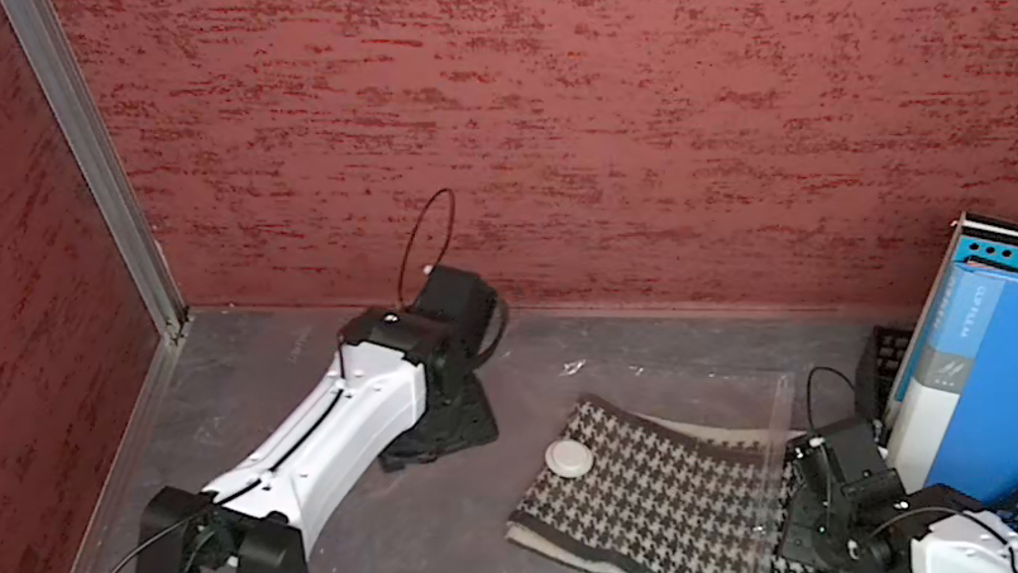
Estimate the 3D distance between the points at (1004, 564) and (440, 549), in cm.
57.5
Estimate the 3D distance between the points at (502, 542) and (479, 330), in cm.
30.5
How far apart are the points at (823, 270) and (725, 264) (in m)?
0.133
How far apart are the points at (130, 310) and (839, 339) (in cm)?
92.7
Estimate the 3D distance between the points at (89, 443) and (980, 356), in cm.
98.6
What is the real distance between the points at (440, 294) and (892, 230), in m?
0.652
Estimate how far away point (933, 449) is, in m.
0.949
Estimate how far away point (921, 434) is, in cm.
93.2
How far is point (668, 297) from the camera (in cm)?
124.4
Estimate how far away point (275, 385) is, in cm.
115.6
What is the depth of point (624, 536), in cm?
98.9
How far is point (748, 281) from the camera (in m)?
1.217
